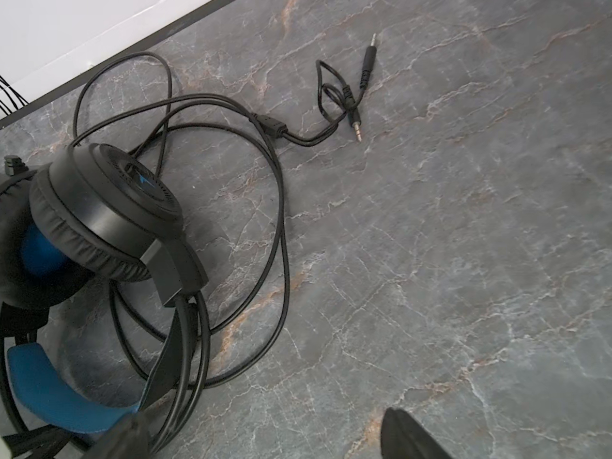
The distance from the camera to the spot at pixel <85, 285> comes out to 27.3 centimetres.
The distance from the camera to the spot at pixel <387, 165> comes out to 24.8 centimetres.
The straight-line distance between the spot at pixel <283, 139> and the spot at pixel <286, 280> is 11.0 centimetres.
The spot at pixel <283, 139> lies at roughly 27.2 centimetres from the camera.
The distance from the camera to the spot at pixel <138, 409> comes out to 19.9 centimetres.
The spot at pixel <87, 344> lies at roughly 25.7 centimetres from the camera.
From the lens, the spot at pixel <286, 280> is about 23.8 centimetres away.
